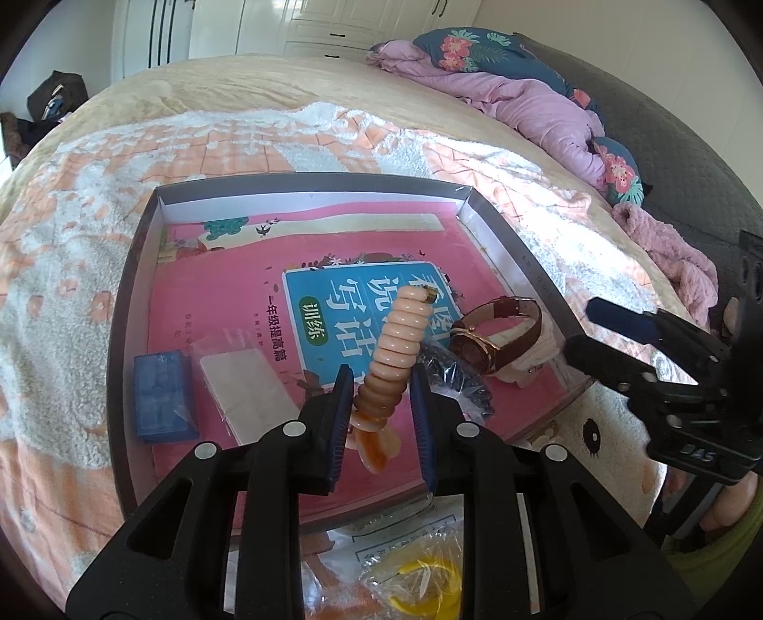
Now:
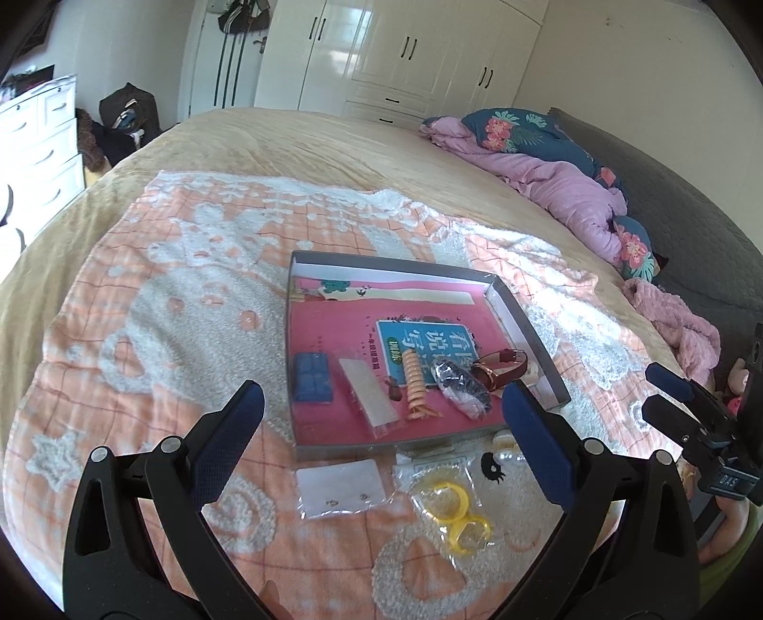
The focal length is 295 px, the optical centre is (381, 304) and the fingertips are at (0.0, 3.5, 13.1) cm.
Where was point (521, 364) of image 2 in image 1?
[534, 321]
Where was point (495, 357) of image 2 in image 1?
[487, 311]
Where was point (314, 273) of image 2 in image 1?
[193, 215]
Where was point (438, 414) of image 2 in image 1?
[397, 435]
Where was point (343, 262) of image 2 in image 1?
[234, 189]
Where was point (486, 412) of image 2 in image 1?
[485, 423]
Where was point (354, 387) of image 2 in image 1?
[225, 411]
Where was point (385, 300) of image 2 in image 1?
[299, 237]
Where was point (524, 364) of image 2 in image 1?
[538, 321]
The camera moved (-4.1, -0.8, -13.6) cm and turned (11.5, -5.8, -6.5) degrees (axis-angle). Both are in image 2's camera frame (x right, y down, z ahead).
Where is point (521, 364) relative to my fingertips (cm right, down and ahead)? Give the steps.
Same point in image 1: (534, 321)
Lens distortion: too large to triangulate
Depth ≈ 29.4 cm
Right of the camera ≈ 15.5 cm
Down from the camera ≈ 6.6 cm
Offset = (right, down, depth) − fingertips = (15.5, 6.6, 29.4) − (0.0, 3.5, 13.1) = (15.5, 3.1, 16.3) cm
Between the fingers? no
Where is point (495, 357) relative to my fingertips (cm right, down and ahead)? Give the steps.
Same point in image 1: (487, 311)
Lens distortion: too large to triangulate
Depth ≈ 32.7 cm
Right of the camera ≈ 13.6 cm
Down from the camera ≈ 6.3 cm
Offset = (right, down, depth) − fingertips = (13.6, 6.3, 32.7) − (0.0, 3.5, 13.1) = (13.6, 2.8, 19.6) cm
Between the fingers? no
